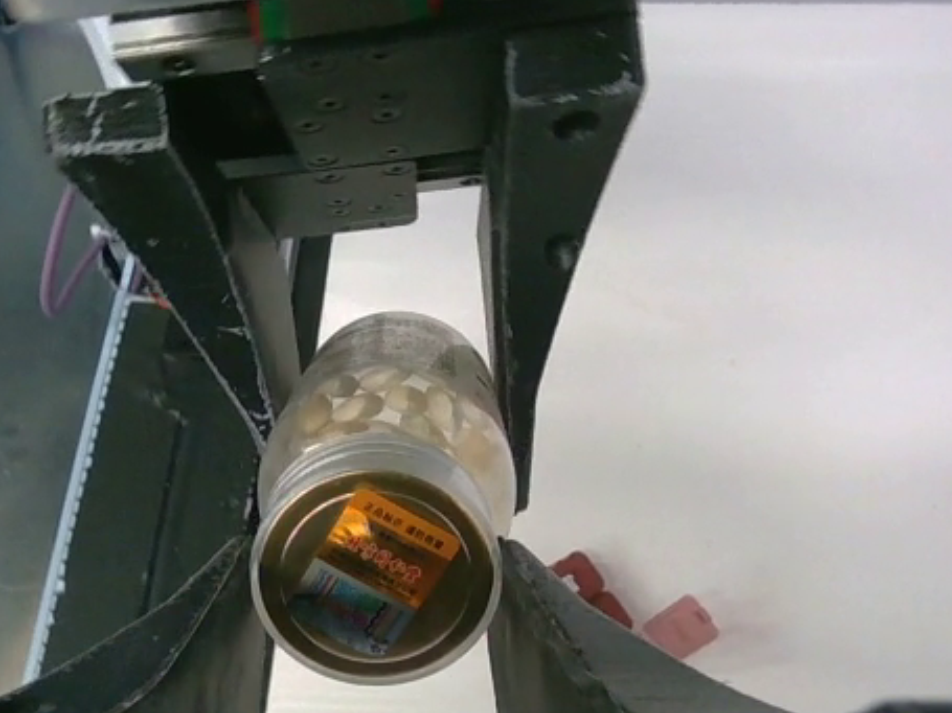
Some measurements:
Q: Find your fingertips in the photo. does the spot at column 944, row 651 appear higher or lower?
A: lower
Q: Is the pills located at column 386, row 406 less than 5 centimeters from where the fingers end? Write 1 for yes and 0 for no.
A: 1
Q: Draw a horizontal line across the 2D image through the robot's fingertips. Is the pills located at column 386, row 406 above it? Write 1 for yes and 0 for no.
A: 1
